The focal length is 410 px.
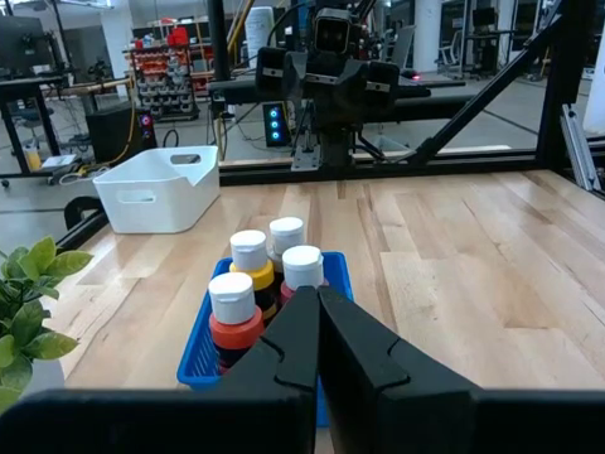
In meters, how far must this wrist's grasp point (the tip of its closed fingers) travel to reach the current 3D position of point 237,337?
0.150

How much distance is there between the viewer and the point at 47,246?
23.0 centimetres

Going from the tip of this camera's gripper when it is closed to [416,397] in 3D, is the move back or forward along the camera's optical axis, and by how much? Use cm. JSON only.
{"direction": "back", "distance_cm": 6.0}

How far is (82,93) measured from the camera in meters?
4.469

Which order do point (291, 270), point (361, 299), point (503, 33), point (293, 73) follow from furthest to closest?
1. point (503, 33)
2. point (293, 73)
3. point (361, 299)
4. point (291, 270)

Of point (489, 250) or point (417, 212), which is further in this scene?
point (417, 212)

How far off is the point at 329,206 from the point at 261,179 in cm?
17.9

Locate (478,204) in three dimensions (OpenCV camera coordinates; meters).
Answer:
(0.249, -0.031, 0.594)

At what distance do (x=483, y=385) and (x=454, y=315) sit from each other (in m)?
0.081

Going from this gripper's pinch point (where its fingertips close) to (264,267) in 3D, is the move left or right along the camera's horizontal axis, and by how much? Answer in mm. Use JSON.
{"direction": "left", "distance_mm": 34}

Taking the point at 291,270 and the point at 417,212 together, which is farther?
the point at 417,212

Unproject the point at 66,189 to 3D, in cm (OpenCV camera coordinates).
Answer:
(-231.9, -36.5, 385.8)

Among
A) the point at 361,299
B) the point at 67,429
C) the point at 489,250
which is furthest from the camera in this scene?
the point at 489,250

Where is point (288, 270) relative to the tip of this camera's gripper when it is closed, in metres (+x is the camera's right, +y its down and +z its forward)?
(-0.014, 0.008, 0.157)

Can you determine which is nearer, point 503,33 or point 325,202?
point 325,202

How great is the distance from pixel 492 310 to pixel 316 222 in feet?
0.873

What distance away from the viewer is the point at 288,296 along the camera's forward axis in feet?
0.960

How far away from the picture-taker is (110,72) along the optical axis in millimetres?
4700

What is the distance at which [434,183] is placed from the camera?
0.694 meters

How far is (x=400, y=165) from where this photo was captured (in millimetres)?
734

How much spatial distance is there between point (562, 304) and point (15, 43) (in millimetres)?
4514

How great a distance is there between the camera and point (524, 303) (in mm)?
379

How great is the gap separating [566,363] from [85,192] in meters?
4.094

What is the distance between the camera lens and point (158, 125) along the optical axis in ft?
16.637

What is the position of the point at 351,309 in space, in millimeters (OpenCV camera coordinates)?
(10, 18, 90)

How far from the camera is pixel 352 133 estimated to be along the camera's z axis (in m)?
0.728

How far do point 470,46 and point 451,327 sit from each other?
490.1 cm
